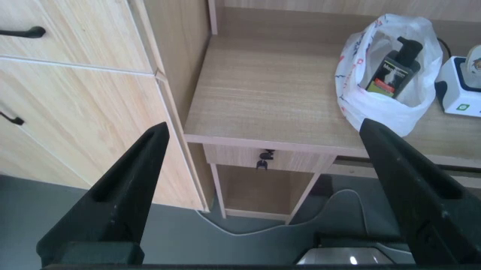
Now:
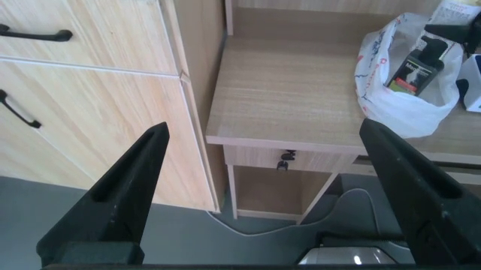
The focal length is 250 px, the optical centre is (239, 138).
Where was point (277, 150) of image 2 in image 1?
[256, 149]
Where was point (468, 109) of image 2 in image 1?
[446, 110]
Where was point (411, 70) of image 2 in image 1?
[388, 70]
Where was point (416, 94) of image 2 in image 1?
[394, 94]
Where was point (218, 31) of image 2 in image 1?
[201, 30]
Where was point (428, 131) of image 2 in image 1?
[404, 132]
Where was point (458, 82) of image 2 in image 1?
[436, 83]
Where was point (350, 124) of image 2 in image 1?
[329, 124]
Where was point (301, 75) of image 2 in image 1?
[283, 75]
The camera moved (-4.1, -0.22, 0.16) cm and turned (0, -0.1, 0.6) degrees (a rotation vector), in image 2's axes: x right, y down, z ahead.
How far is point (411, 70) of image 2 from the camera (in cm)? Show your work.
Same point in image 1: (388, 70)
Lens distortion: small
With the camera's turn undone = (388, 70) rotated by (0, 0.1, -0.6) degrees = (388, 68)
Shift in x = 388 − 411 = -23 px
Pixels from centre = 388 − 239 = 149 px
Depth = (focal length × move right − pixels from centre × move ahead) ÷ shift = (250 × (-4.1) − 149 × 0.16) ÷ (-23) = (-1025 − 23.84) ÷ (-23) = -1048.84 ÷ (-23) = 45.6 cm
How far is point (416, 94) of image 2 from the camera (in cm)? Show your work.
Same point in image 1: (394, 94)
Lens distortion: small
With the camera's turn undone = (394, 94) rotated by (0, 0.1, -0.6) degrees = (394, 92)
Shift in x = 394 − 416 = -22 px
Pixels from centre = 394 − 239 = 155 px
Depth = (focal length × move right − pixels from centre × move ahead) ÷ shift = (250 × (-4.1) − 155 × 0.16) ÷ (-22) = (-1025 − 24.8) ÷ (-22) = -1049.8 ÷ (-22) = 47.7 cm
